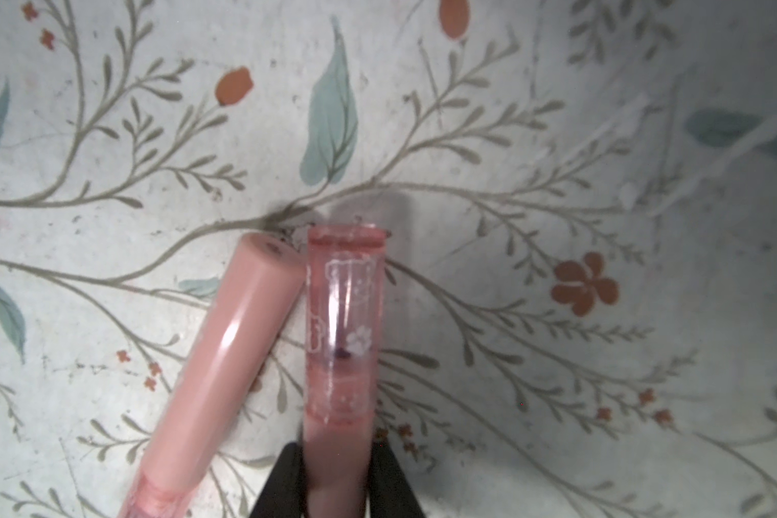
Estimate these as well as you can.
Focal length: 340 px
What is the separation between the fingertips and the lipstick located at (x=251, y=332)? Report lengths in millimeters. A rough figure will do. Answer in JSON.
Answer:
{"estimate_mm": 46}
